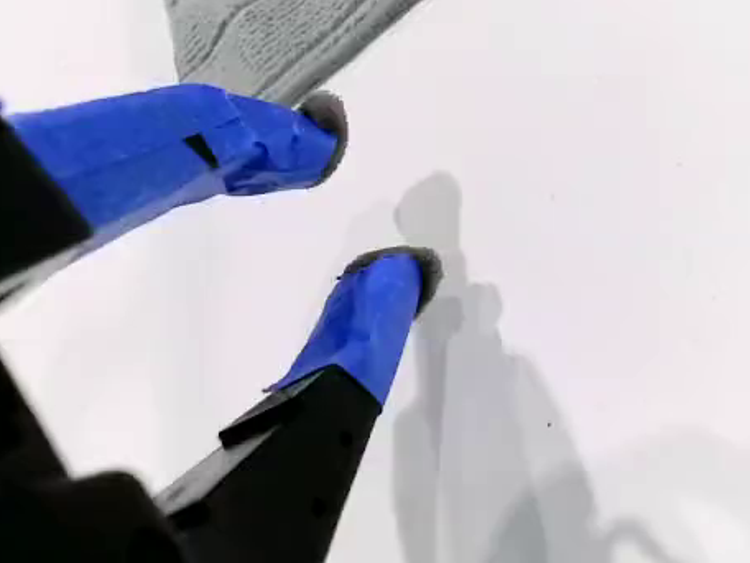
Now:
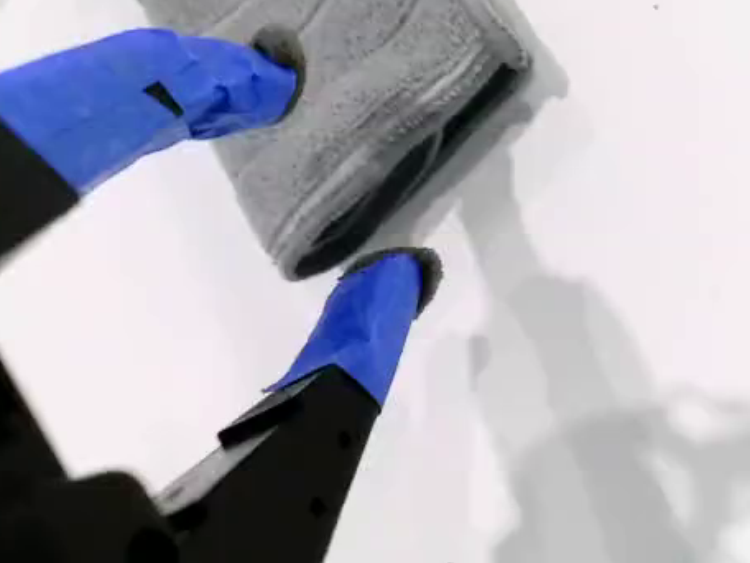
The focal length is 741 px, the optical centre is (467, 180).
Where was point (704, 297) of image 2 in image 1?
[559, 197]
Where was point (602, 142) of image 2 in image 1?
[497, 17]
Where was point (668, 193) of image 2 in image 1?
[548, 77]
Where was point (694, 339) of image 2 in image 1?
[540, 244]
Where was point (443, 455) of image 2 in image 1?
[284, 346]
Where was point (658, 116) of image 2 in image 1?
out of view
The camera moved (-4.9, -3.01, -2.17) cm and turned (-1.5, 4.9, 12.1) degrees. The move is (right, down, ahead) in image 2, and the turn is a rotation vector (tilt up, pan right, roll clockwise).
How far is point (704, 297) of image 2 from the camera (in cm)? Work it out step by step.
Match in image 1: (559, 197)
Lens distortion: small
Corrected for the turn = (559, 197) rotated by (1.5, -4.9, -12.1) degrees = (495, 165)
Shift in x = 495 - 704 = -209 px
Pixels from centre = 495 - 467 = 28 px
Depth = (focal length * move right - pixels from centre * move ahead) / shift = (741 * (-4.9) - 28 * (-2.17)) / (-209) = (-3630.9 - (-60.76)) / (-209) = -3570.14 / (-209) = 17.1 cm
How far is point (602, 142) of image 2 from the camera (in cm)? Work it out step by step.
Match in image 1: (497, 17)
Lens distortion: small
Corrected for the turn = (497, 17) rotated by (1.5, -4.9, -12.1) degrees = (397, 0)
Shift in x = 397 - 602 = -205 px
Pixels from centre = 397 - 467 = -70 px
Depth = (focal length * move right - pixels from centre * move ahead) / shift = (741 * (-4.9) - (-70) * (-2.17)) / (-205) = (-3630.9 - 151.9) / (-205) = -3782.8 / (-205) = 18.5 cm
